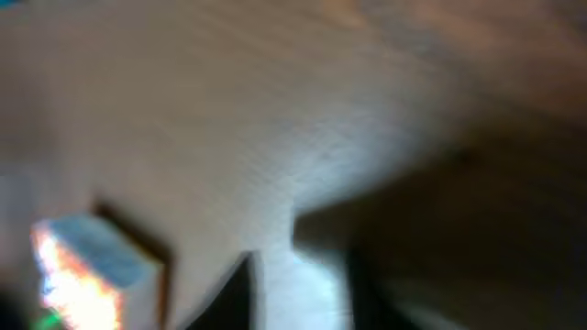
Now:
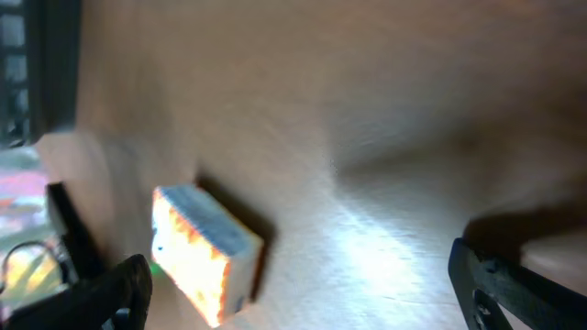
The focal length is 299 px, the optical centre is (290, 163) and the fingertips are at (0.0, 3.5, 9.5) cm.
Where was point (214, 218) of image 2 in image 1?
[107, 249]
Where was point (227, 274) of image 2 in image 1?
[122, 307]
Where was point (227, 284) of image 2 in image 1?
[124, 317]
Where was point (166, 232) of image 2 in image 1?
[54, 270]
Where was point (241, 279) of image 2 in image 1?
[142, 307]
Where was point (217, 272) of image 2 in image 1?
[109, 307]
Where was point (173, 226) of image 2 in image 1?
[59, 264]
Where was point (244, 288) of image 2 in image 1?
[149, 315]
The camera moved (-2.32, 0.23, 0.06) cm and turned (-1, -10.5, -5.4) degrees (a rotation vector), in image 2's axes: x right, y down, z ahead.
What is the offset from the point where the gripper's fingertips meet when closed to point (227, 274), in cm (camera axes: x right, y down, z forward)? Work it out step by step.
In image 1: (122, 307)
Lens distortion: small
With the camera's turn undone = (122, 307) rotated by (1, 10.5, 5.4) degrees = (178, 277)
Disparity in x = 178 - 227 = -49 px
Pixels from centre = 178 - 290 = -112 px
Depth = (focal length * move right - pixels from centre * move ahead) / disparity = (299 * (-2.32) - (-112) * 0.06) / (-49) = (-693.68 - (-6.72)) / (-49) = -686.96 / (-49) = 14.0 cm
Right of the camera = (x - centre x) * depth / focal length = (227 - 290) * 14.0 / 299 = -2.9 cm
Down from the camera = (y - centre y) * depth / focal length = (274 - 163) * 14.0 / 299 = 5.2 cm
Offset = (right, down, depth) - fingertips = (-2.9, 5.2, 14.0) - (0.0, 3.5, 9.5) = (-2.9, 1.7, 4.5) cm
Would closing now pinch that exact spot? no
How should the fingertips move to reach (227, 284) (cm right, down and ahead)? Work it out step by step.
In image 1: (124, 317)
Lens distortion: small
With the camera's turn undone = (124, 317) rotated by (1, 10.5, 5.4) degrees = (179, 286)
Disparity in x = 179 - 227 = -48 px
Pixels from centre = 179 - 290 = -111 px
Depth = (focal length * move right - pixels from centre * move ahead) / disparity = (299 * (-2.32) - (-111) * 0.06) / (-48) = (-693.68 - (-6.66)) / (-48) = -687.02 / (-48) = 14.3 cm
Right of the camera = (x - centre x) * depth / focal length = (227 - 290) * 14.3 / 299 = -3.0 cm
Down from the camera = (y - centre y) * depth / focal length = (284 - 163) * 14.3 / 299 = 5.8 cm
Offset = (right, down, depth) - fingertips = (-3.0, 5.8, 14.3) - (0.0, 3.5, 9.5) = (-3.0, 2.3, 4.8) cm
Would closing now pinch that exact spot? no
